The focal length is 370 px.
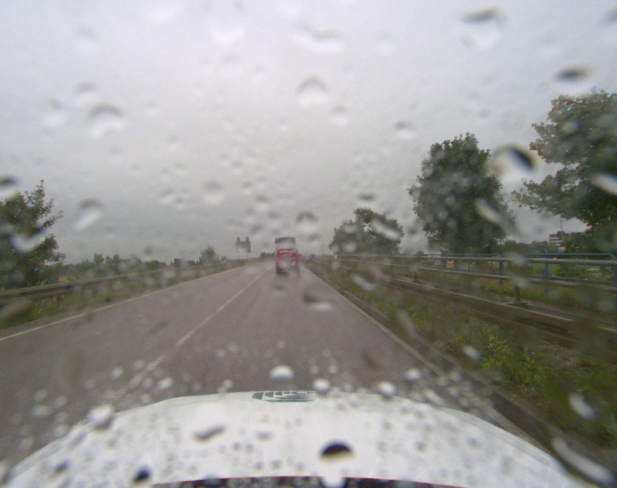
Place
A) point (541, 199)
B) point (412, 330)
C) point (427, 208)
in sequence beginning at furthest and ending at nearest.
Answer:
point (427, 208) → point (541, 199) → point (412, 330)

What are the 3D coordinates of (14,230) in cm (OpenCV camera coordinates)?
(-1197, -54, 1420)

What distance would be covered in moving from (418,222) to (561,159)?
11.0m

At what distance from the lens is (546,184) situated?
11321 millimetres

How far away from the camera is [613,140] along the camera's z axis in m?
10.0

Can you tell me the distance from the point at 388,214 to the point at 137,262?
24701 mm

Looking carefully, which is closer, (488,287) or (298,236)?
(488,287)

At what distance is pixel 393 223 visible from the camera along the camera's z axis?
37.9m

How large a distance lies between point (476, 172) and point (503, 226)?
298cm

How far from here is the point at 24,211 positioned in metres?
14.1

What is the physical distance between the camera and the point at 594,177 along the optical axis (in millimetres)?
9928

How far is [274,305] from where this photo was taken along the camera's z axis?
10622mm

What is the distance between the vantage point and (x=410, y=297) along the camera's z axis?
9826mm

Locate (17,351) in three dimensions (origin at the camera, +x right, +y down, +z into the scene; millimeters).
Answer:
(-4738, 1721, 5638)

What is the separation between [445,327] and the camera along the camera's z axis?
612cm

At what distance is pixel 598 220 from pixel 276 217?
118 ft

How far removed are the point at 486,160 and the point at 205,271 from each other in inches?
823

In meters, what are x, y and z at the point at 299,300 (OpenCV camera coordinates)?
(-0.32, 1.76, 11.61)

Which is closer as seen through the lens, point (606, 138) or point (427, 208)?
point (606, 138)

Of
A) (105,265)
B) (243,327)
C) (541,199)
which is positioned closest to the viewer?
(243,327)

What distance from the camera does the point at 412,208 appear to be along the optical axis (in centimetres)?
2199

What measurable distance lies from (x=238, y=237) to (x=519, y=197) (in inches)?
2659

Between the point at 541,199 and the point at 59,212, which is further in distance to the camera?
the point at 59,212
